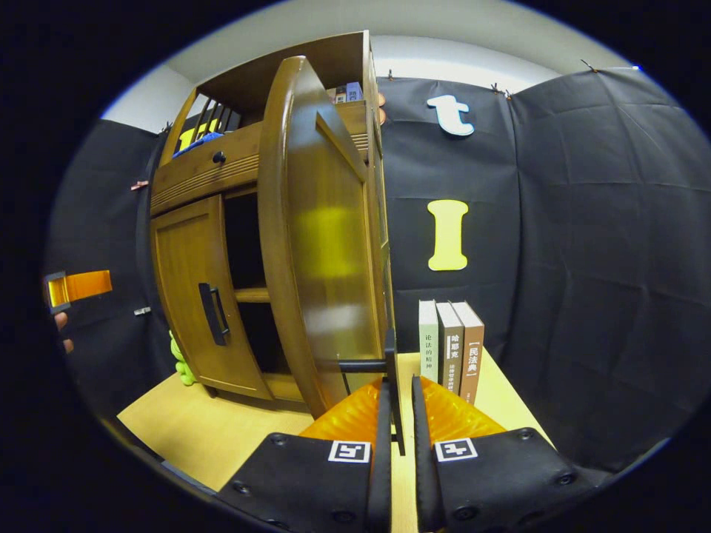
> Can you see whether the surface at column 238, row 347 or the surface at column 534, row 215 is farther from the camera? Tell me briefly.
The surface at column 534, row 215 is further away.
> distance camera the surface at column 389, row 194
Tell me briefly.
Maybe 852 millimeters.
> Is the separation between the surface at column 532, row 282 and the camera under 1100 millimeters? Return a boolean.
true
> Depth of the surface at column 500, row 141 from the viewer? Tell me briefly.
Its depth is about 765 millimeters.
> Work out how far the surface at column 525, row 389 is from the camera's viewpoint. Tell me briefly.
It's roughly 777 millimeters from the lens.
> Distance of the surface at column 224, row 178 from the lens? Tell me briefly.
Close to 373 millimeters.
